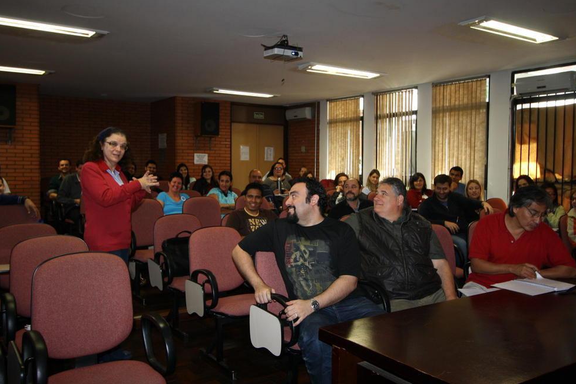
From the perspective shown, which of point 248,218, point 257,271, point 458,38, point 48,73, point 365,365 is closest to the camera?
point 365,365

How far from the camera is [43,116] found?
10973mm

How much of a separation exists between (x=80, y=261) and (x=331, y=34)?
14.3ft

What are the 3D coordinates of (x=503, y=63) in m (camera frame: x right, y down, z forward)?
(3.40, -2.03, 7.34)

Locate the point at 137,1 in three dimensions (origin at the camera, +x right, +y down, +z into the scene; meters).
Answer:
(-1.47, -1.86, 4.57)

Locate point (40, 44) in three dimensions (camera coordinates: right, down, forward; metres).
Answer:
(-3.33, -1.98, 6.31)

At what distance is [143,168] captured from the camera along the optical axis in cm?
1233

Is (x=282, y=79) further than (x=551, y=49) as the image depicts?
Yes

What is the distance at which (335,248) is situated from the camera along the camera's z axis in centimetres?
269

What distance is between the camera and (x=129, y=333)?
7.63 ft

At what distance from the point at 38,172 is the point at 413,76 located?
25.1ft

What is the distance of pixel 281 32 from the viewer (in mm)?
5585

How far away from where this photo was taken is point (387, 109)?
1012cm

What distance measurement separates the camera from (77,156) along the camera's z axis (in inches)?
449

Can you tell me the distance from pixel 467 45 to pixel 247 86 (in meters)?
4.61

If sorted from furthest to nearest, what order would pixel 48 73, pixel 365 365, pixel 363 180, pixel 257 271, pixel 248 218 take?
1. pixel 363 180
2. pixel 48 73
3. pixel 248 218
4. pixel 257 271
5. pixel 365 365

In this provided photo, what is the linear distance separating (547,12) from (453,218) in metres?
2.37

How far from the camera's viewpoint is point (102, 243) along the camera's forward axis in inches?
117

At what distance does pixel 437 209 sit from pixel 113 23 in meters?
4.27

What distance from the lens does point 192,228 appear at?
4.53 meters

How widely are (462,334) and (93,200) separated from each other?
2284 mm

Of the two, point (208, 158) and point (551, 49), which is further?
point (208, 158)

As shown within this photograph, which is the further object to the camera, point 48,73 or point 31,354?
point 48,73
